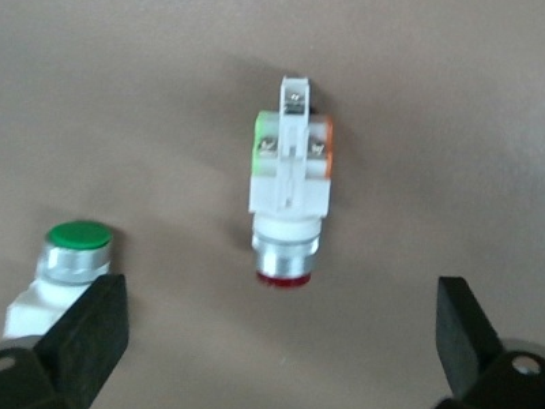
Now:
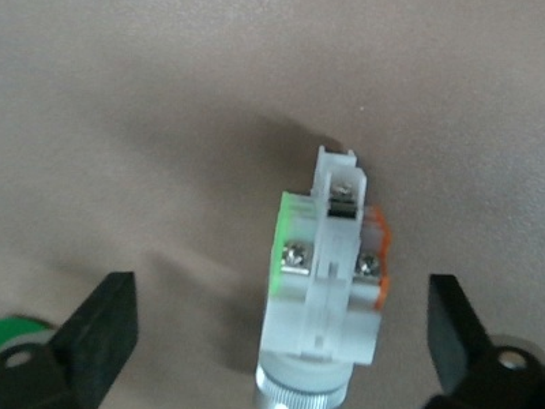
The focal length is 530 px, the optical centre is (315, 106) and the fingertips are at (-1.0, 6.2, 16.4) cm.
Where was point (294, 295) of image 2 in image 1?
[268, 172]
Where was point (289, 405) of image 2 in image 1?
[276, 253]
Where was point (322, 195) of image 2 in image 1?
[281, 103]
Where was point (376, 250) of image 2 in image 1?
[324, 137]
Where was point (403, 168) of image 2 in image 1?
[347, 87]
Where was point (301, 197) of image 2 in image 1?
[273, 112]
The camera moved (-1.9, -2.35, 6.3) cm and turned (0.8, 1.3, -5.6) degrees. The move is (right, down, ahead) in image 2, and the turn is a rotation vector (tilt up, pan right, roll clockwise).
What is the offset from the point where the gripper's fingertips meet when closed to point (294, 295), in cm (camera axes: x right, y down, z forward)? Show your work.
Match in image 1: (268, 172)
Lens distortion: small
Without the rotation = (268, 172) rotated by (-0.8, -1.3, 5.6) degrees = (249, 174)
Shift in y = 174 - 295 = -121 px
Pixels from centre = 174 - 106 = 68 px
Depth = (focal length * move down - pixels from centre * move ahead) / shift = (530 * (-2.35) - 68 * 6.3) / (-121) = (-1245.5 - 428.4) / (-121) = -1673.9 / (-121) = 13.8 cm
Right of the camera = (x - centre x) * depth / focal length = (294 - 315) * 13.8 / 530 = -0.5 cm
Down from the camera = (y - centre y) * depth / focal length = (295 - 106) * 13.8 / 530 = 4.9 cm
Offset = (right, down, depth) - fingertips = (-0.5, 4.9, 13.8) - (-1.0, 6.2, 16.4) = (0.5, -1.3, -2.6) cm
Between the fingers? maybe
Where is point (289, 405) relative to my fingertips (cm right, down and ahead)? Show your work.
Match in image 1: (276, 253)
Lens distortion: small
Without the rotation = (276, 253) rotated by (-0.8, -1.3, 5.6) degrees = (249, 256)
Shift in y = 256 - 405 = -149 px
Pixels from centre = 256 - 106 = 150 px
Depth = (focal length * move down - pixels from centre * move ahead) / shift = (530 * (-2.35) - 150 * 6.3) / (-149) = (-1245.5 - 945) / (-149) = -2190.5 / (-149) = 14.7 cm
Right of the camera = (x - centre x) * depth / focal length = (289 - 315) * 14.7 / 530 = -0.7 cm
Down from the camera = (y - centre y) * depth / focal length = (405 - 106) * 14.7 / 530 = 8.3 cm
Offset = (right, down, depth) - fingertips = (-0.7, 8.3, 14.7) - (-1.0, 6.2, 16.4) = (0.3, 2.1, -1.7) cm
Between the fingers? no
